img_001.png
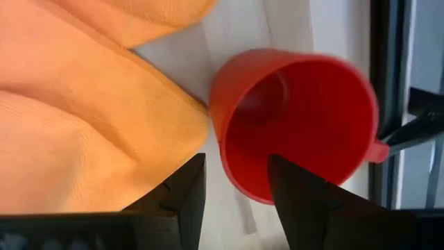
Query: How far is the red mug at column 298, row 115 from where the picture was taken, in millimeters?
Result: 182
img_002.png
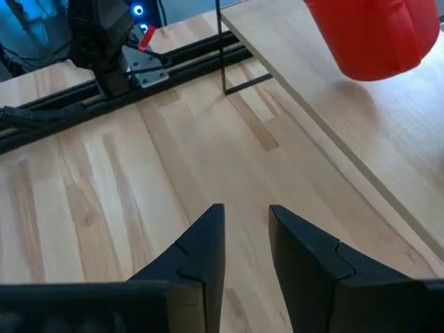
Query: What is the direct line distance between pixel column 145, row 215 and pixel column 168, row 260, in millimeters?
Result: 350
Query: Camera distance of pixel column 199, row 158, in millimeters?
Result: 446
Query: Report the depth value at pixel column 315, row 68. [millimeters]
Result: 317
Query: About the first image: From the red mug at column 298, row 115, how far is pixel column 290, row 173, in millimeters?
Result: 106
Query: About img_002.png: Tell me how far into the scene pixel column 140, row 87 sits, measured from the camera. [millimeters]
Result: 510
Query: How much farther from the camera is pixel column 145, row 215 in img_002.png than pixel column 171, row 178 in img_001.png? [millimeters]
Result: 324
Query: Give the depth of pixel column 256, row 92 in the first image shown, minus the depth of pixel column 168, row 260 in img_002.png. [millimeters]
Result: 126
